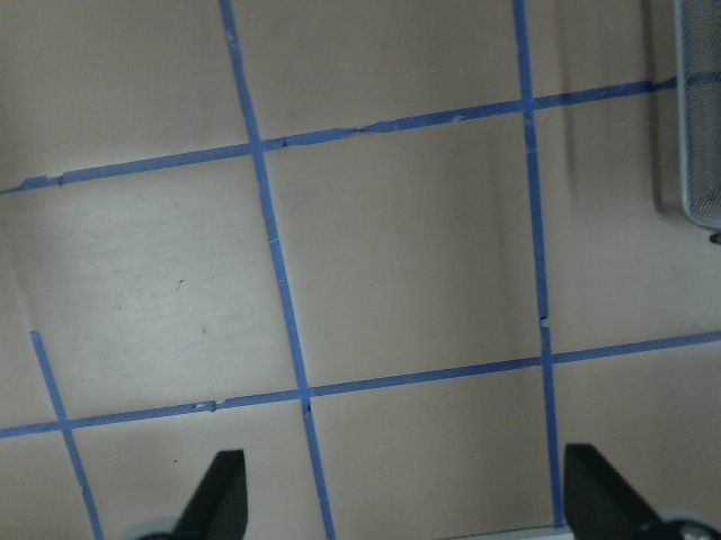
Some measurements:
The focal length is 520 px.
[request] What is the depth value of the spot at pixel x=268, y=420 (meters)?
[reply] 0.525
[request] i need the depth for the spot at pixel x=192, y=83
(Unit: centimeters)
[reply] 44.6
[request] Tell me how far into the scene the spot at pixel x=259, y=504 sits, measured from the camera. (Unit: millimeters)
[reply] 550
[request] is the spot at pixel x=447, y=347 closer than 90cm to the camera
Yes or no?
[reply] yes
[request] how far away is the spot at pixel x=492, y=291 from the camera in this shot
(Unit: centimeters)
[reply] 49.0
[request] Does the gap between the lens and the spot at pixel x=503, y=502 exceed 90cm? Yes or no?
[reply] no
